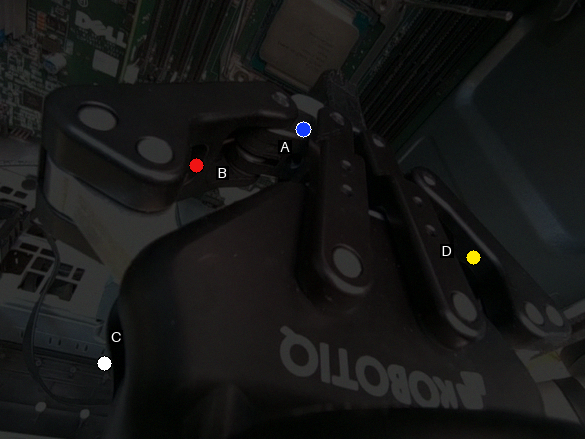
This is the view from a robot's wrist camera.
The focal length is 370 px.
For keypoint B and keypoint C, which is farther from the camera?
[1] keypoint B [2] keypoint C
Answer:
[2]
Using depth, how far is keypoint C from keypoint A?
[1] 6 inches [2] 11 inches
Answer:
[2]
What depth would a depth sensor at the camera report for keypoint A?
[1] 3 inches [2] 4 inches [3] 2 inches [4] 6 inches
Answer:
[2]
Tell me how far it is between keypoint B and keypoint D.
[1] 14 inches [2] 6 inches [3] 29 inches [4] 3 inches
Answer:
[4]
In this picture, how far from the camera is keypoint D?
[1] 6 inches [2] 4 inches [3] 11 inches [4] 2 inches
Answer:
[2]
